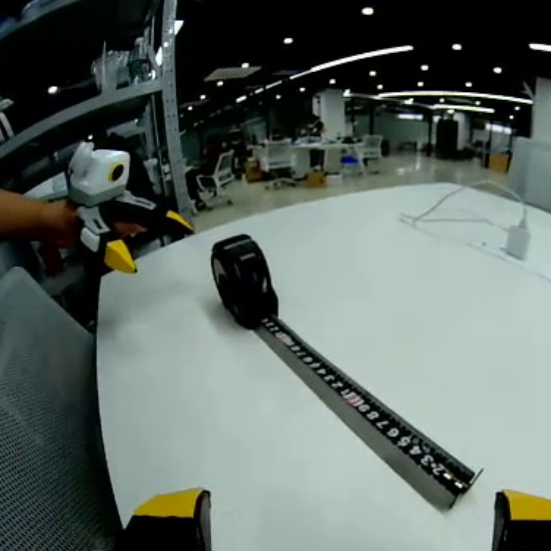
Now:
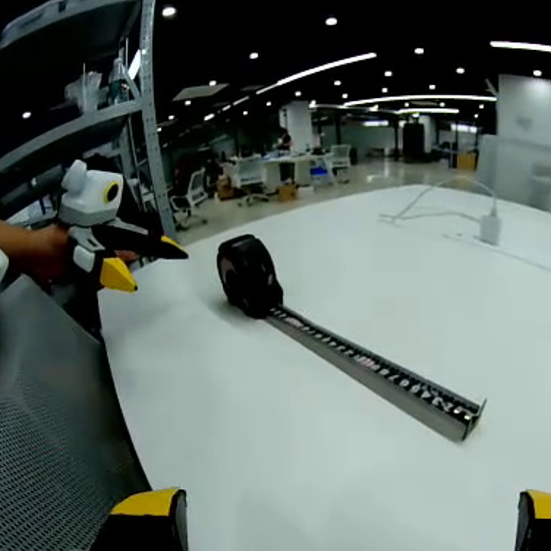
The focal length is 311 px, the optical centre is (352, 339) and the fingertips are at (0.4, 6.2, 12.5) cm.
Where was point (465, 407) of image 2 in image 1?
[458, 473]
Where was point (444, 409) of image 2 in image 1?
[433, 472]
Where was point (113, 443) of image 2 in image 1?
[90, 447]
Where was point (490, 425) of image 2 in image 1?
[483, 491]
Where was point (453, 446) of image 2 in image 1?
[438, 513]
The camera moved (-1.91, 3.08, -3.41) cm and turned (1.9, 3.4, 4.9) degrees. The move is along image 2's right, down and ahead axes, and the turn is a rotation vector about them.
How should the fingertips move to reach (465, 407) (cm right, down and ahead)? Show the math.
In image 1: (458, 473)
Lens distortion: too large to triangulate
Depth by eye: about 20.3 cm
Right of the camera: about 7.9 cm
Down from the camera: about 4.7 cm
Offset = (right, down, depth) - fingertips = (7.9, 4.7, 20.3) - (0.4, 6.2, 12.5) = (7.5, -1.5, 7.8) cm
Between the fingers? no
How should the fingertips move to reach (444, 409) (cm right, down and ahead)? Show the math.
In image 1: (433, 472)
Lens distortion: noticeable, but triangulation still works here
With the camera's turn undone = (433, 472) rotated by (-1.9, -3.4, -4.9) degrees = (426, 476)
Shift in y = 476 - 409 = 67 px
Pixels from centre = 476 - 339 = 137 px
Depth = (focal length * move down - pixels from centre * move ahead) / shift = (311 * 3.08 - 137 * (-3.41)) / 67 = (957.88 - (-467.17)) / 67 = 1425.05 / 67 = 21.3 cm
Right of the camera: about 6.6 cm
Down from the camera: about 5.0 cm
Offset = (right, down, depth) - fingertips = (6.6, 5.0, 21.3) - (0.4, 6.2, 12.5) = (6.2, -1.2, 8.8) cm
Between the fingers? no
